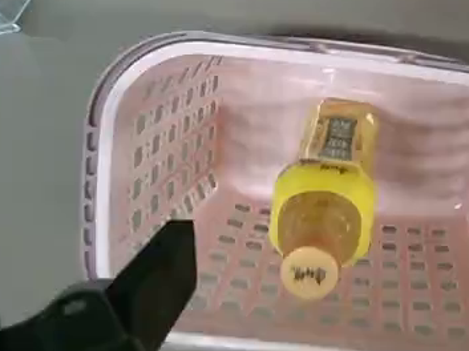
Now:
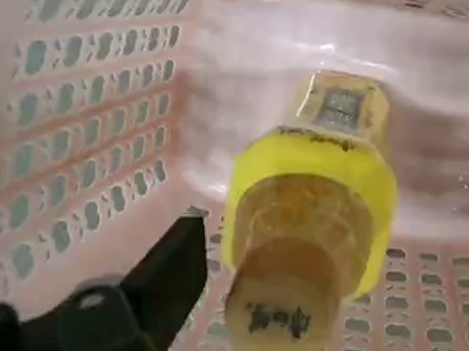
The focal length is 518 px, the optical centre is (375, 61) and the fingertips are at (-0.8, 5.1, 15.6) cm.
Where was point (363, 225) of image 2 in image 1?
[356, 220]
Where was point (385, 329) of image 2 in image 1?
[381, 281]
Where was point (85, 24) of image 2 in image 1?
[164, 94]
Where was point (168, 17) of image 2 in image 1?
[210, 72]
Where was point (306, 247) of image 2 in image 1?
[322, 235]
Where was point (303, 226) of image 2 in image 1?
[320, 223]
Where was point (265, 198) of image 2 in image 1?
[295, 207]
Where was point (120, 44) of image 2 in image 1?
[183, 99]
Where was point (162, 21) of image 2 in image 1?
[207, 76]
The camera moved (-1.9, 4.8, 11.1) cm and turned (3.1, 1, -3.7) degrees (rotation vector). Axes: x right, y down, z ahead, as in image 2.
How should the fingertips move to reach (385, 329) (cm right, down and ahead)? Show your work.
In image 1: (381, 281)
Lens distortion: small
With the camera's turn undone = (381, 281) rotated by (-3.1, -1, 3.7) degrees = (357, 315)
Parallax in x = 357 - 385 = -28 px
Pixels from centre = 357 - 375 = -18 px
Depth = (focal length × move right - pixels from centre × move ahead) / parallax = (518 × (-1.9) - (-18) × 11.1) / (-28) = (-984.2 - (-199.8)) / (-28) = -784.4 / (-28) = 28.0 cm
Right of the camera = (x - centre x) × depth / focal length = (385 - 375) × 28.0 / 518 = 0.5 cm
Down from the camera = (y - centre y) × depth / focal length = (329 - 61) × 28.0 / 518 = 14.5 cm
Offset = (right, down, depth) - fingertips = (0.5, 14.5, 28.0) - (-0.8, 5.1, 15.6) = (1.3, 9.4, 12.4) cm
Would closing now pinch that exact spot? no
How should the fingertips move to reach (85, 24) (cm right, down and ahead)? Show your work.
In image 1: (164, 94)
Lens distortion: small
With the camera's turn undone = (164, 94) rotated by (-3.1, -1, 3.7) degrees = (150, 108)
Parallax in y = 108 - 24 = 84 px
Pixels from centre = 108 - 61 = 47 px
Depth = (focal length × move down - pixels from centre × move ahead) / parallax = (518 × 4.8 - 47 × 11.1) / 84 = (2486.4 - 521.7) / 84 = 1964.7 / 84 = 23.4 cm
Right of the camera = (x - centre x) × depth / focal length = (85 - 375) × 23.4 / 518 = -13.1 cm
Down from the camera = (y - centre y) × depth / focal length = (24 - 61) × 23.4 / 518 = -1.7 cm
Offset = (right, down, depth) - fingertips = (-13.1, -1.7, 23.4) - (-0.8, 5.1, 15.6) = (-12.3, -6.8, 7.8) cm
Would closing now pinch that exact spot? no
